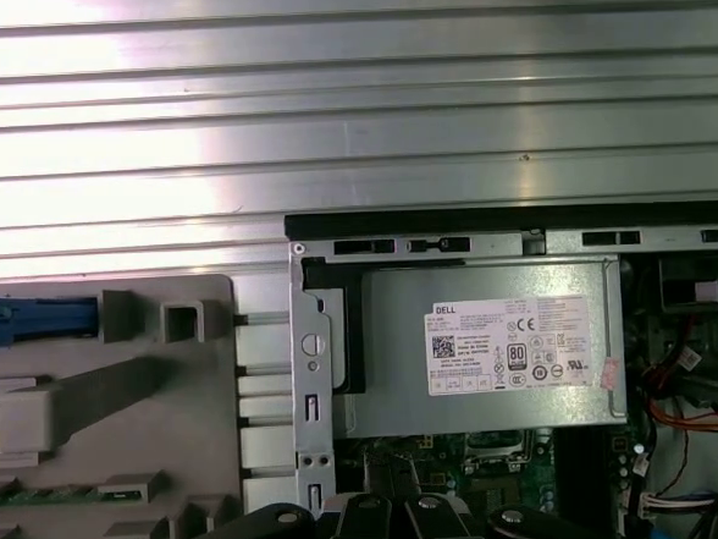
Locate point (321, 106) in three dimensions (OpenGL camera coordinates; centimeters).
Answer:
(-3.0, 12.9, -38.7)

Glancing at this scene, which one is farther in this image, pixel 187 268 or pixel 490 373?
pixel 187 268

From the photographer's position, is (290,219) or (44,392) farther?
(44,392)

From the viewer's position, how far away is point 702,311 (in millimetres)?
226

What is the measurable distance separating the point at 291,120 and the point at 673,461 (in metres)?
0.393

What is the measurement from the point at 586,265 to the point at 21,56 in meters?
0.440

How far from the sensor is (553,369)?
0.222m

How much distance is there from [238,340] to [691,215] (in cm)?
30.3

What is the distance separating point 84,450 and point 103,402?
103mm

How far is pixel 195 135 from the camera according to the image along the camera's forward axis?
383mm

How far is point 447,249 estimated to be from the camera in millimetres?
214

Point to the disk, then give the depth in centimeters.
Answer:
[31,322], 26.8 centimeters

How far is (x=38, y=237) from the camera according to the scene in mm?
378

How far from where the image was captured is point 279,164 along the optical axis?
15.11 inches

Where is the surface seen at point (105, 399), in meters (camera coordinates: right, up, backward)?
(-0.157, -0.080, -0.296)

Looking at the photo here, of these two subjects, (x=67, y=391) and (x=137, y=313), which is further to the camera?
(x=137, y=313)

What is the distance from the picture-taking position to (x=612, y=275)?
22.4 cm

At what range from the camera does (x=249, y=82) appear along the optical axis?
38.6cm
